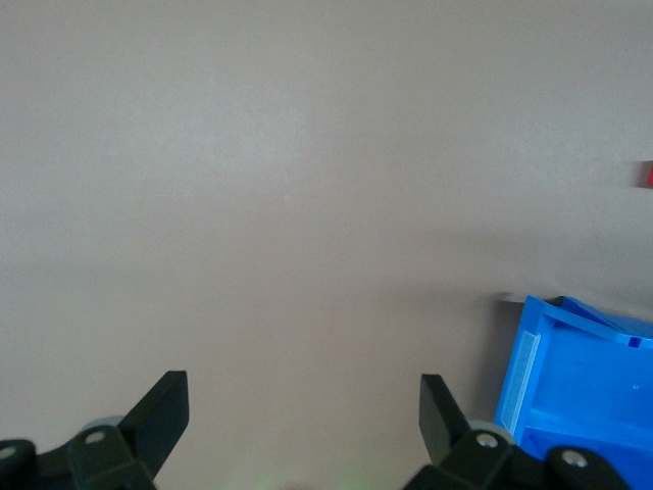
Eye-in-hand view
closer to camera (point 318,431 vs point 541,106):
Point 541,106.
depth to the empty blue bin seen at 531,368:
54.4 cm.
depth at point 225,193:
59.3 cm.
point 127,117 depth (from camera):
58.3 cm.
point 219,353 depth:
64.1 cm.
